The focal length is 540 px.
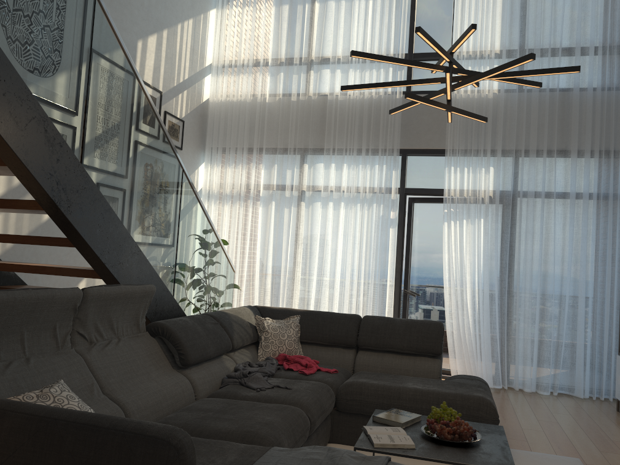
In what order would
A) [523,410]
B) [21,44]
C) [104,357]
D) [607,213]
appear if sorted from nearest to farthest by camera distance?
[21,44] < [104,357] < [523,410] < [607,213]

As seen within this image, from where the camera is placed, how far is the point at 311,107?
6309 mm

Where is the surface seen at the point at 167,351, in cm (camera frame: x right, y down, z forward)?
(-82, 69, 314)

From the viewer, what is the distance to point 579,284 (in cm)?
535

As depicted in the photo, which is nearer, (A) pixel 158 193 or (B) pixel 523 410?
(A) pixel 158 193

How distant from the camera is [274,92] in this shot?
20.6 ft

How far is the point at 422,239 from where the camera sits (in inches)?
245

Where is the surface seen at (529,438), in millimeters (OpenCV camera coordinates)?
(1583, 1486, 3928)

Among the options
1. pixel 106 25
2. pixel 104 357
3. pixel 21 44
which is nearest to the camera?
pixel 21 44

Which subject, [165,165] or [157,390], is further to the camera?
[165,165]

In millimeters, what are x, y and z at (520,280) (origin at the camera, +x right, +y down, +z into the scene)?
(2161, 488, 5580)

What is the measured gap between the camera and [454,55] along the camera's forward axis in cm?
581

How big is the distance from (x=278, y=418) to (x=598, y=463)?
2260 millimetres

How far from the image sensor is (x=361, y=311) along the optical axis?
5.87 meters

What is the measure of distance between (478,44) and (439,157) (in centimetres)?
124

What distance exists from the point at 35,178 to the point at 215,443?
1393mm

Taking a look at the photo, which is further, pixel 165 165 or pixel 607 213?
pixel 607 213

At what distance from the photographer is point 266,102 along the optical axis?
6283 mm

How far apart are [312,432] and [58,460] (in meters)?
1.59

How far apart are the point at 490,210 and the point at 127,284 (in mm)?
4043

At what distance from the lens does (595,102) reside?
17.9 ft

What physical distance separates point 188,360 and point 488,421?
181cm

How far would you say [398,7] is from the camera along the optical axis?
5995 mm
